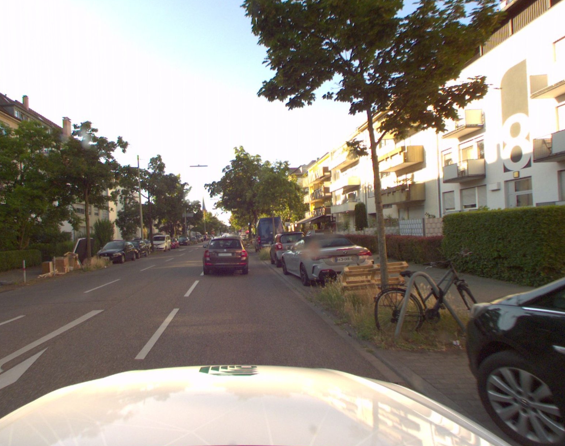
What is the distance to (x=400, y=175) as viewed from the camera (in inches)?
1249

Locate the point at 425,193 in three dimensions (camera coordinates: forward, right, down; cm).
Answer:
(2779, 998, -209)

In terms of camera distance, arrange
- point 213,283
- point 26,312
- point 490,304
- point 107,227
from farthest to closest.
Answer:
point 107,227 → point 213,283 → point 26,312 → point 490,304

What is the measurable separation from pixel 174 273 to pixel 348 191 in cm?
3290

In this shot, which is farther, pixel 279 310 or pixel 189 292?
pixel 189 292

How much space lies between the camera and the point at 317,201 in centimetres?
5539

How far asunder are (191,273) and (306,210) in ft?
166

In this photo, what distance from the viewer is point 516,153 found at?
19834mm

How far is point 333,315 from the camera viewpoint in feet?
21.6

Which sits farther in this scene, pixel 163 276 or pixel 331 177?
pixel 331 177

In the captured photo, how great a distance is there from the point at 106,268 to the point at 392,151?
22387 mm

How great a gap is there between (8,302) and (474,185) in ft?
77.8

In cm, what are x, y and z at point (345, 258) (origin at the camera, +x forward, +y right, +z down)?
(972, 157, 94)

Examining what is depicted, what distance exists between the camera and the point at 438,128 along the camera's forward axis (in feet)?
22.6

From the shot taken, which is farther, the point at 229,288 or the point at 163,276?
the point at 163,276

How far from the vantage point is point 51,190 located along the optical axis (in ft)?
56.2

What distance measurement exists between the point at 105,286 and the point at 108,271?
660 cm

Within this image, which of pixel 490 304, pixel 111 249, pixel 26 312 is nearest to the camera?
pixel 490 304

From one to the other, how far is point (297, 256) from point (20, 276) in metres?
13.3

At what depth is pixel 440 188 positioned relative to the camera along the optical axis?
26101 millimetres

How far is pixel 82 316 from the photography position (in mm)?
6223

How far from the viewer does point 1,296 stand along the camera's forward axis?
9.83 meters

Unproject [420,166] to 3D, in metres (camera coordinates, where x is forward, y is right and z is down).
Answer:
(28.50, 9.92, -4.10)
